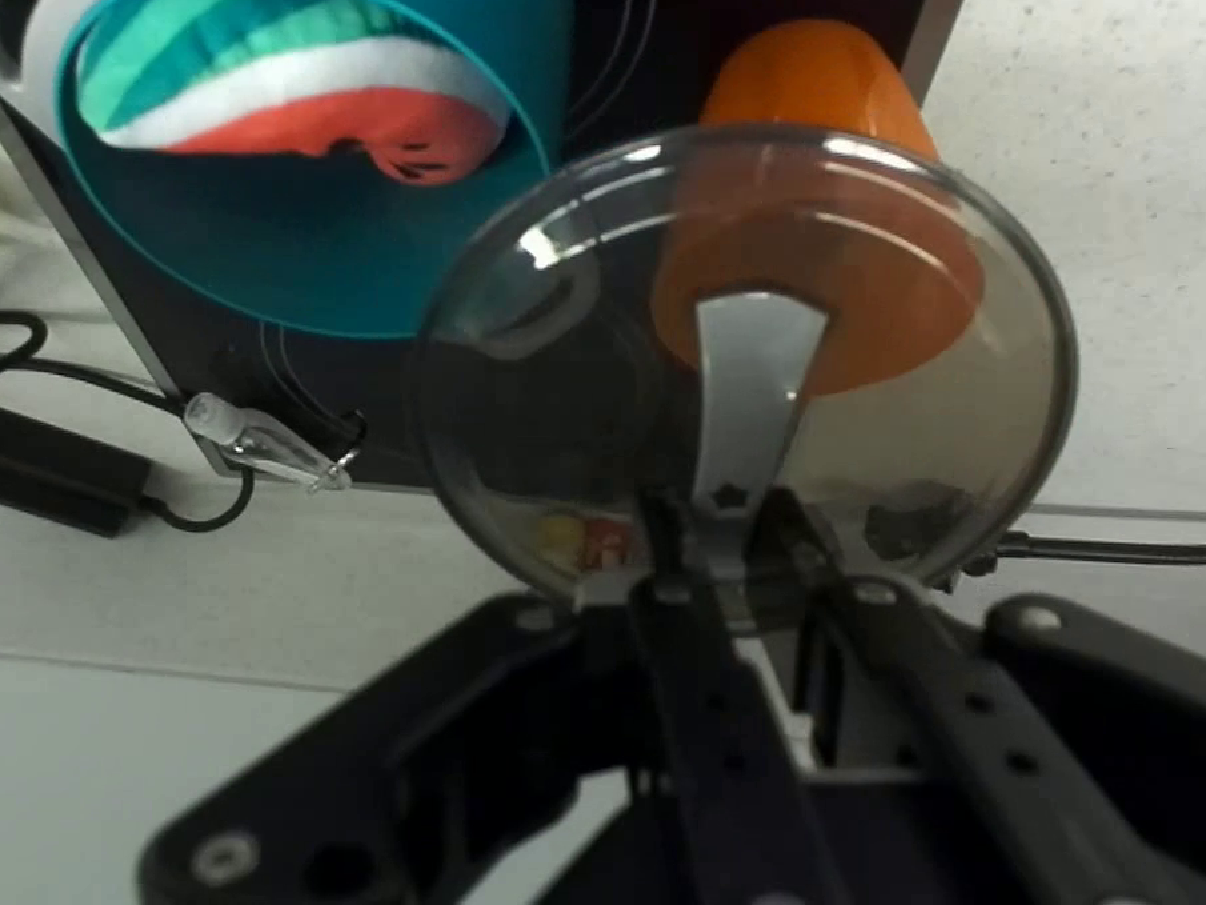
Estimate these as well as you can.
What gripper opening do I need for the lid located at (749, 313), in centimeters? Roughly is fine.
6 cm wide.
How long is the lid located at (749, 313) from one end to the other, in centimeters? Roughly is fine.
Maybe 10 cm.
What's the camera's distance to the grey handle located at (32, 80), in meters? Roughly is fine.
That's 0.20 m.
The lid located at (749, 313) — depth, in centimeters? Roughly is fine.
14 cm or so.
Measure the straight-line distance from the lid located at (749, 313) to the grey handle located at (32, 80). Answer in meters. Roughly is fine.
It comes to 0.16 m.
